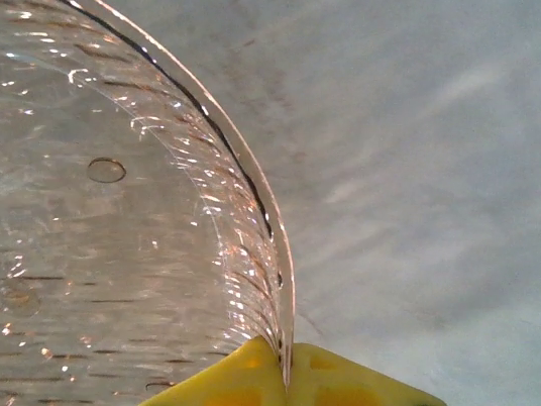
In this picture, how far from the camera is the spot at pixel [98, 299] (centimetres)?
11.4
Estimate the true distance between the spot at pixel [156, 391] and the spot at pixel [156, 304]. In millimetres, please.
36
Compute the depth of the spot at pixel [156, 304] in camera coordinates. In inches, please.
4.6
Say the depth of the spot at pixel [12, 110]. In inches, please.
3.5
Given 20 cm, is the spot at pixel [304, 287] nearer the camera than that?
yep
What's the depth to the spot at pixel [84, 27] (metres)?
0.085
